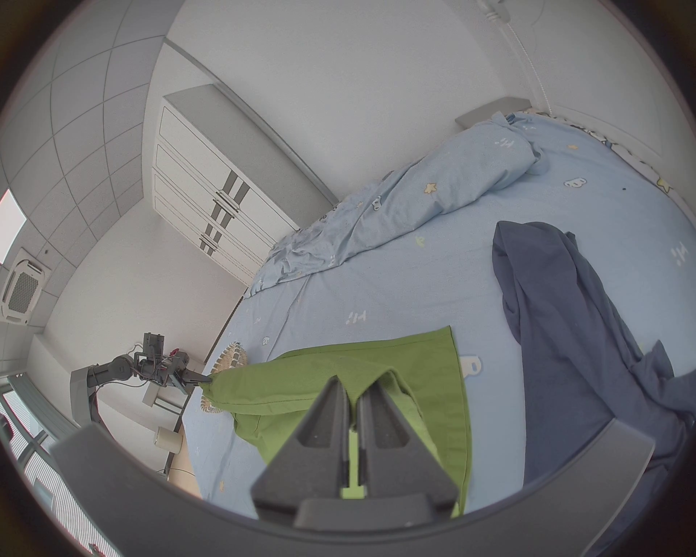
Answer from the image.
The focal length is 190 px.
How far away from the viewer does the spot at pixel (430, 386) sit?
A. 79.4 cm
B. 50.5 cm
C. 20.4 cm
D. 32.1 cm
C. 20.4 cm
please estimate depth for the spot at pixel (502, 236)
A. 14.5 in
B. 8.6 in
B. 8.6 in
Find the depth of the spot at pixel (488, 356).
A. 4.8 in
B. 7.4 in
B. 7.4 in
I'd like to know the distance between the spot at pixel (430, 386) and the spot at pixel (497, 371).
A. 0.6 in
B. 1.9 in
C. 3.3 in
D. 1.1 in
C. 3.3 in
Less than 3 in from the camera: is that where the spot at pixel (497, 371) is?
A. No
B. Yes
A. No
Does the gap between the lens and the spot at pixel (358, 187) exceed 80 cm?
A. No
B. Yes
B. Yes
